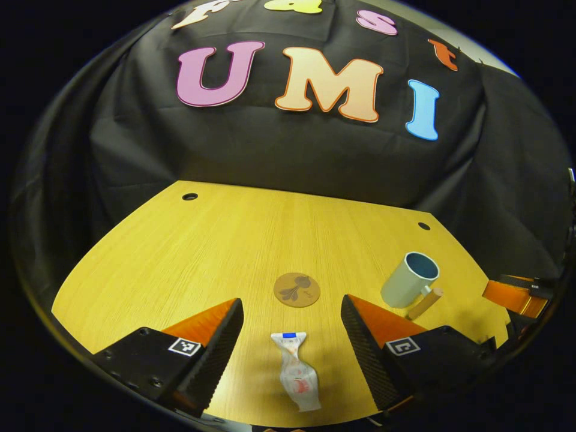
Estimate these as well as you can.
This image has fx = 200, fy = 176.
the surface at (296, 120) depth (from camera): 0.55 meters
the surface at (313, 236) depth (from camera): 0.47 meters
the surface at (168, 126) depth value: 0.54 meters
the surface at (417, 154) z distance from camera: 0.58 meters
the surface at (251, 196) distance from lens: 0.63 meters
